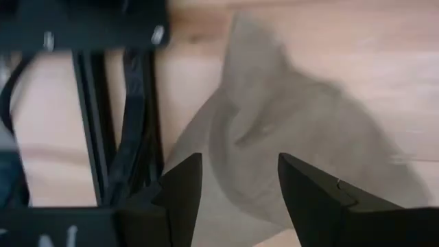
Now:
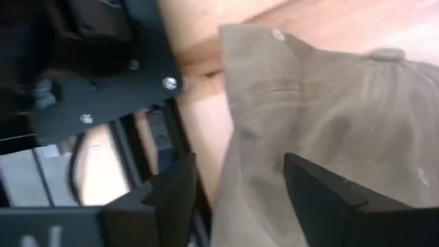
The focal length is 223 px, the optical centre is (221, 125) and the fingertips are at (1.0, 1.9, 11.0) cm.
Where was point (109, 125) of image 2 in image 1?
[75, 56]
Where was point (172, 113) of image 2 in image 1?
[149, 64]
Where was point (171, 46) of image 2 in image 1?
[166, 0]
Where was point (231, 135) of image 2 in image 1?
[205, 102]
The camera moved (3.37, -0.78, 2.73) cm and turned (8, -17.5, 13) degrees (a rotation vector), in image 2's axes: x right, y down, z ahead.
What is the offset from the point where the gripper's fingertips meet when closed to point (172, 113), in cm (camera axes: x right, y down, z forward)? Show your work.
Match in image 1: (149, 64)
Lens distortion: small
Corrected for the turn = (149, 64) rotated by (-8, 17.5, -13) degrees = (212, 108)
Shift in x = 212 − 172 = 40 px
Pixels from centre = 212 − 221 = -9 px
Depth = (focal length × move right − pixels from centre × move ahead) ÷ shift = (223 × 3.37 − (-9) × 2.73) ÷ 40 = (751.51 − (-24.57)) ÷ 40 = 776.08 ÷ 40 = 19.4 cm
Right of the camera = (x − centre x) × depth ÷ focal length = (172 − 221) × 19.4 ÷ 223 = -4.3 cm
Down from the camera = (y − centre y) × depth ÷ focal length = (113 − 125) × 19.4 ÷ 223 = -1.0 cm
Offset = (right, down, depth) − fingertips = (-4.3, -1.0, 19.4) − (1.0, 1.9, 11.0) = (-5.3, -2.9, 8.4) cm
If I closed now, would that point be between the fingertips? no
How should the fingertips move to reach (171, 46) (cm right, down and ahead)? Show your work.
Match in image 1: (166, 0)
Lens distortion: small
Corrected for the turn = (166, 0) rotated by (-8, 17.5, -13) degrees = (215, 49)
Shift in x = 215 − 171 = 44 px
Pixels from centre = 215 − 221 = -6 px
Depth = (focal length × move right − pixels from centre × move ahead) ÷ shift = (223 × 3.37 − (-6) × 2.73) ÷ 44 = (751.51 − (-16.38)) ÷ 44 = 767.89 ÷ 44 = 17.5 cm
Right of the camera = (x − centre x) × depth ÷ focal length = (171 − 221) × 17.5 ÷ 223 = -3.9 cm
Down from the camera = (y − centre y) × depth ÷ focal length = (46 − 125) × 17.5 ÷ 223 = -6.2 cm
Offset = (right, down, depth) − fingertips = (-3.9, -6.2, 17.5) − (1.0, 1.9, 11.0) = (-4.9, -8.1, 6.5) cm
If I closed now, would that point be between the fingertips? no
